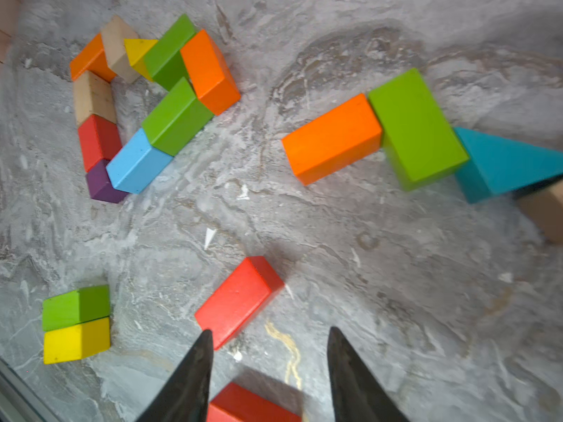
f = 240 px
<question>fingertips to the orange brick @ (x=338, y=138) under 20 cm?</question>
<answer>yes</answer>
<question>What is the lateral distance, with direction, from the gripper tips to the red block @ (x=251, y=286), in centimetres? Digits only. Use signs: + is right.</question>
<answer>-1.5</answer>
<question>Would a move to the left bring the gripper in line with the green brick @ (x=73, y=308)?</question>
<answer>yes</answer>
<question>From where this photo was taken, how far away is the green brick @ (x=73, y=308), in centimetres? Digits only.</question>
<answer>22.7</answer>
<question>After going 2 cm forward, am I still short of the red block @ (x=251, y=286)?</question>
<answer>yes</answer>
